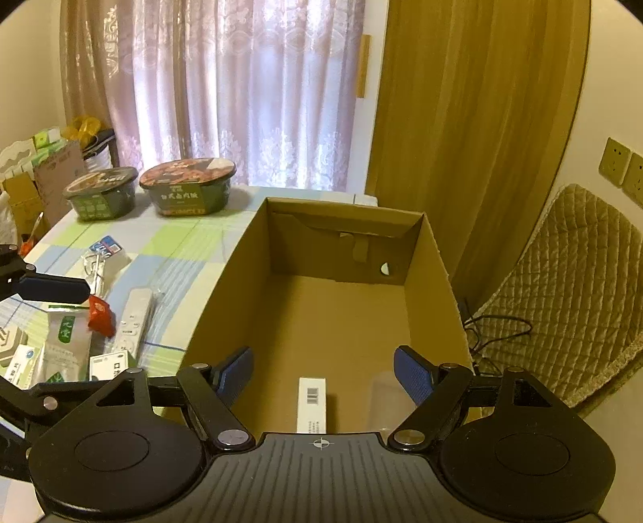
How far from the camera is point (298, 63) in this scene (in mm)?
1125

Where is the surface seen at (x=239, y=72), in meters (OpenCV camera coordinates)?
(-0.393, -0.995, 1.168)

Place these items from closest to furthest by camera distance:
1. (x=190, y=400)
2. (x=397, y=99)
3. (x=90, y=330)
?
(x=190, y=400), (x=90, y=330), (x=397, y=99)

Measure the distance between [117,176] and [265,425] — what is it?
60.9 cm

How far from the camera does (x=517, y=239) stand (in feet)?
2.37

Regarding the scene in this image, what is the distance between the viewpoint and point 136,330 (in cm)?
34.1

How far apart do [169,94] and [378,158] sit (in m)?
1.24

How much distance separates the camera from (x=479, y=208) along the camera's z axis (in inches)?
26.51

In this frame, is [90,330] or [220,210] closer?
[90,330]

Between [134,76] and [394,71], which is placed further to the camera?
[134,76]

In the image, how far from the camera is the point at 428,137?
1.874 ft

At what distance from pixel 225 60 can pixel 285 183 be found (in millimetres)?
744

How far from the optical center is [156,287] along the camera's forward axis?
42.0 cm

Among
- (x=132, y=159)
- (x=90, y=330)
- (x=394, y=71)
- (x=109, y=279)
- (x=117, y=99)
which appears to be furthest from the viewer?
(x=132, y=159)

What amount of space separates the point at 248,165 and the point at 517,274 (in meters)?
1.39

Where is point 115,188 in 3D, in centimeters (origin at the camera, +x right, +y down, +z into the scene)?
(-43.1, -18.9, 50.5)

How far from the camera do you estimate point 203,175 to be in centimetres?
52.5

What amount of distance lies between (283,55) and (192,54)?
0.46 metres

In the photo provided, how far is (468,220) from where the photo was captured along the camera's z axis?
698 millimetres

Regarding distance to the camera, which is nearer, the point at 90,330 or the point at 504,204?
the point at 90,330

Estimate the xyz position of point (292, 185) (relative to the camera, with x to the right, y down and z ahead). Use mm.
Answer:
(-151, -499, 1563)

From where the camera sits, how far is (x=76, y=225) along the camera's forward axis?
0.54m

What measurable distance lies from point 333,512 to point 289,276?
1.383ft
